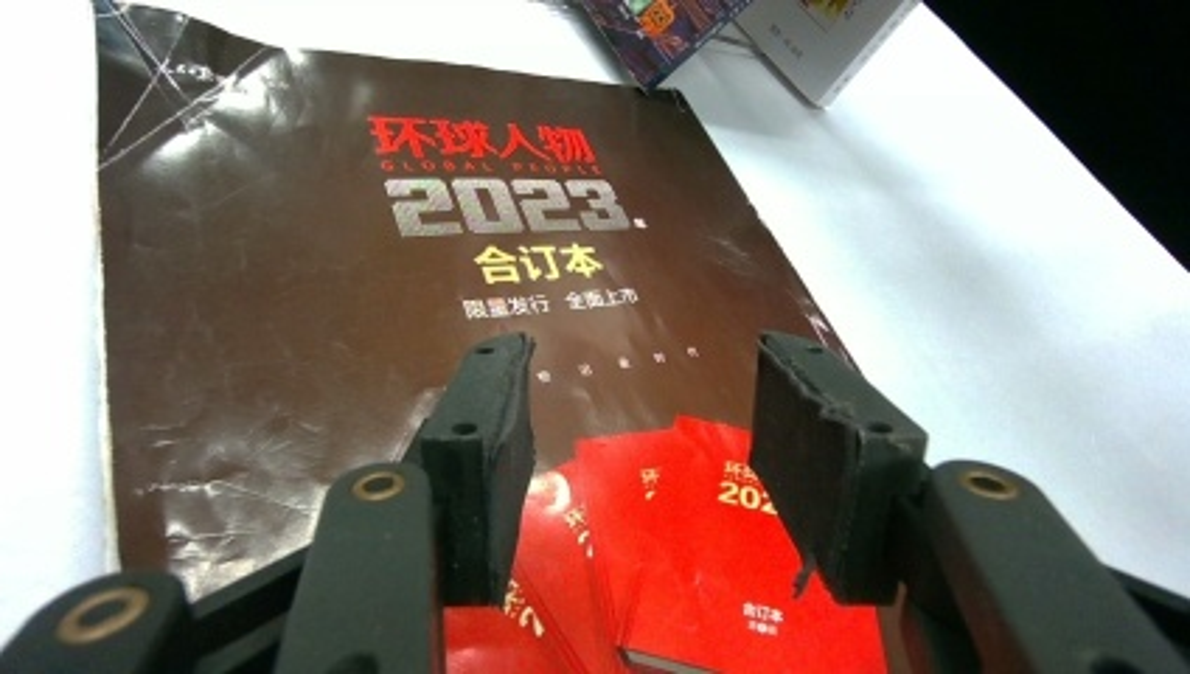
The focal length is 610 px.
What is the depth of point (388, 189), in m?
0.178
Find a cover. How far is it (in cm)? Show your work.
Position in the image: (374, 212)
Opposite edges: (106, 302), (796, 276)
Size in pixels = sqrt((796 - 106)**2 + (302 - 276)**2) = 690 px
Real size ~ 21.1 cm
Distance = focal length * real size / size in pixels = 610 * 21.1 / 690 = 18.7 cm
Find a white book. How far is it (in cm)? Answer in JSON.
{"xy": [820, 35], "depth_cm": 31.4}
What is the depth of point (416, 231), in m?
0.173
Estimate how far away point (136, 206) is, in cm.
14.3
